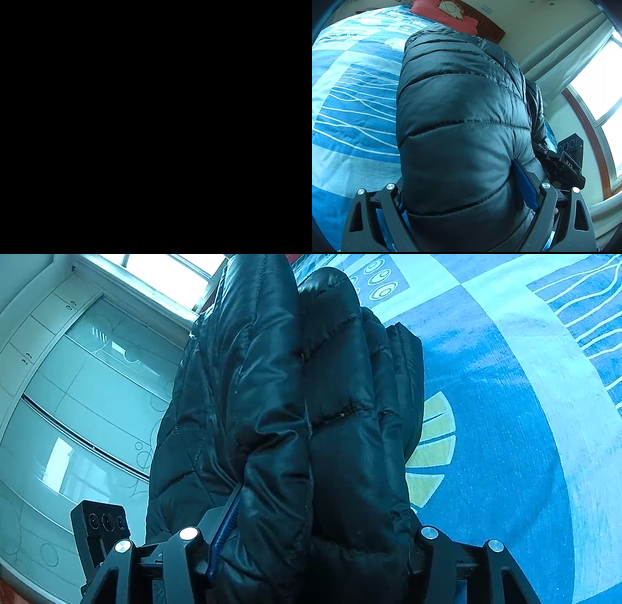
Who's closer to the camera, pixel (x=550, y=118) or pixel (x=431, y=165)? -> Should be pixel (x=431, y=165).
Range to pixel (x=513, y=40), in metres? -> 1.173 m, roughly.
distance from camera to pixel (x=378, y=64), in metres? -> That's 0.131 m.
